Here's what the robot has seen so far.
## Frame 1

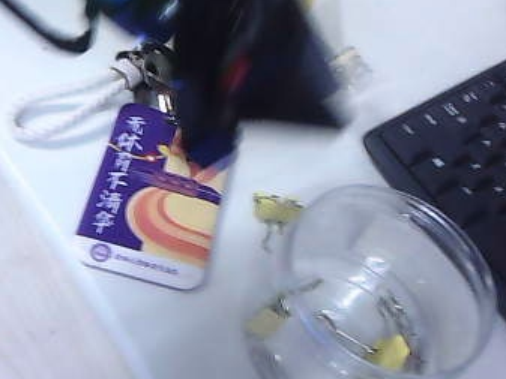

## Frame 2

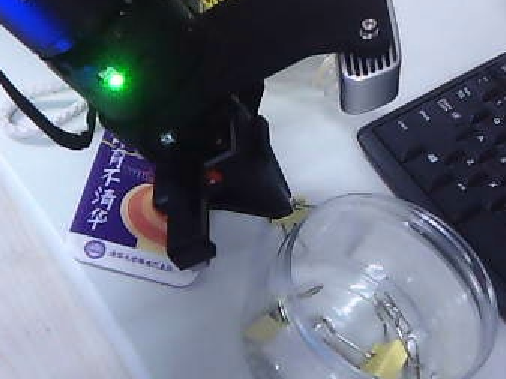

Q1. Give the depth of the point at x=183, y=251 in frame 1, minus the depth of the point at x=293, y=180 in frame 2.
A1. -0.055 m

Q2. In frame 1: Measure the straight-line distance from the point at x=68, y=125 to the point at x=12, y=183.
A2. ~0.046 m

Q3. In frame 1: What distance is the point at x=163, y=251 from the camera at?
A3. ~0.347 m

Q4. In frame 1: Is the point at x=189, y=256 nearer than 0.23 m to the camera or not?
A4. Nope

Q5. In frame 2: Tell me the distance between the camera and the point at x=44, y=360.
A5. ~0.357 m

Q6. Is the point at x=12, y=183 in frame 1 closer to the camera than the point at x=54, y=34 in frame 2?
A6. Nope

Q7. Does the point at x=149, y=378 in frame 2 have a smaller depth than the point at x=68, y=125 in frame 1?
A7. Yep

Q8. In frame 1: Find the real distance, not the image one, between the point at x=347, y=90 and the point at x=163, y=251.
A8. ~0.162 m

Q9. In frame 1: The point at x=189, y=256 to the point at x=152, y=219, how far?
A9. ~0.029 m

